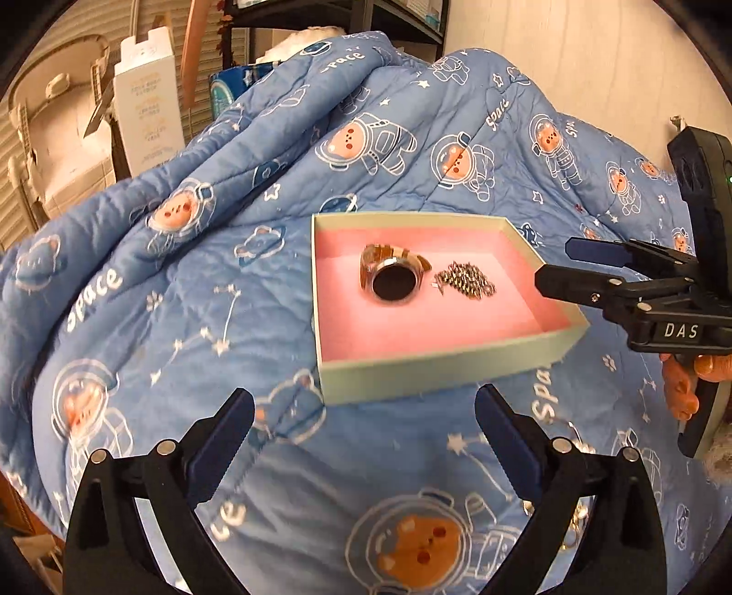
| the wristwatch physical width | 4.9 centimeters |
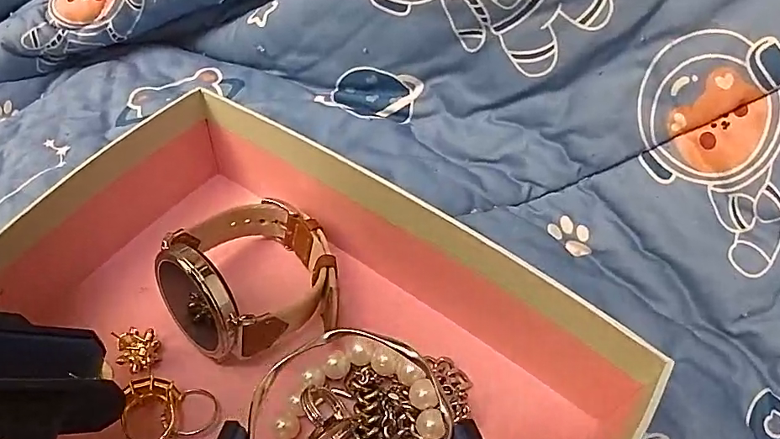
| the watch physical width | 6.0 centimeters |
